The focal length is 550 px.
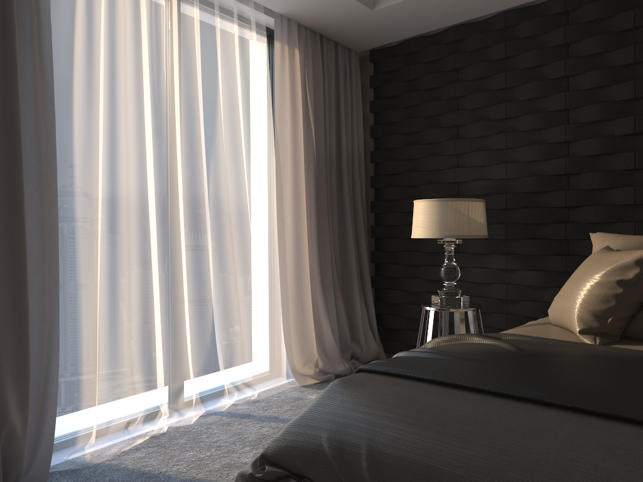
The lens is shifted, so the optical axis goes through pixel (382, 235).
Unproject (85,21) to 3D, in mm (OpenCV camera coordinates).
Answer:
(-1390, -1006, 2590)

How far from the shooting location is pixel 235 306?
3349 mm

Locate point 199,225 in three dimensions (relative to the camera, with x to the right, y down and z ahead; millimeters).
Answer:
(-1028, -56, 3115)

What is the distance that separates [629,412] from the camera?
1.32 metres

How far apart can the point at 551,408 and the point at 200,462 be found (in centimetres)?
178

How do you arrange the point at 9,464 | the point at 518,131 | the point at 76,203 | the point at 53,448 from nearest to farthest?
1. the point at 9,464
2. the point at 53,448
3. the point at 76,203
4. the point at 518,131

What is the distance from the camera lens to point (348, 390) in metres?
1.75

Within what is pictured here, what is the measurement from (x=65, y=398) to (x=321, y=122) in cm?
238

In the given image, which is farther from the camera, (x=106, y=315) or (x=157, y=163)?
(x=157, y=163)

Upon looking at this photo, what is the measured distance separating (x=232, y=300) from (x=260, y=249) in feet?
1.36

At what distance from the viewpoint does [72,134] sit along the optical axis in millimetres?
2537

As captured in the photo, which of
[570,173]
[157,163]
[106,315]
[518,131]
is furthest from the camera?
[518,131]

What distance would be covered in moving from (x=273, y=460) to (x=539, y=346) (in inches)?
38.8

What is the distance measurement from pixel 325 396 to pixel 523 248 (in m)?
2.14

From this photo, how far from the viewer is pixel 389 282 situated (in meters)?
4.32

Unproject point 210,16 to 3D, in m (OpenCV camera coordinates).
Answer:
(-0.99, -1.27, 3.20)

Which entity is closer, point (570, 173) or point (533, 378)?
point (533, 378)

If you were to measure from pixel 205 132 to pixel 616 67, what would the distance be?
2410 mm

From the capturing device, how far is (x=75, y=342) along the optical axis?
99.4 inches

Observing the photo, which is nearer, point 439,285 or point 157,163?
point 157,163

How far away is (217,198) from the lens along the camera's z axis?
326 cm

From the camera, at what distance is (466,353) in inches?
75.9

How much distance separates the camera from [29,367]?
2180 millimetres
